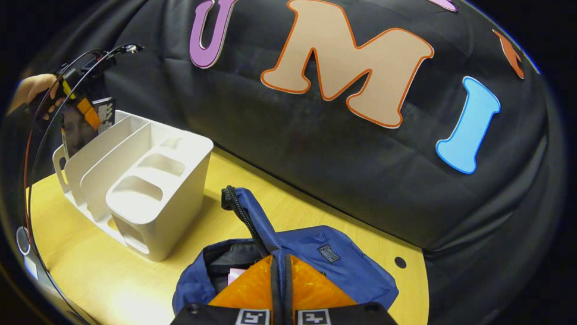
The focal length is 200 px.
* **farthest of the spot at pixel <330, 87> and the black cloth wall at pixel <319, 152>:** The black cloth wall at pixel <319, 152>.
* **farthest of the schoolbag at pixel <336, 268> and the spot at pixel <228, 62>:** The spot at pixel <228, 62>.
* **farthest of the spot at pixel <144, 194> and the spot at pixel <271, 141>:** The spot at pixel <271, 141>.
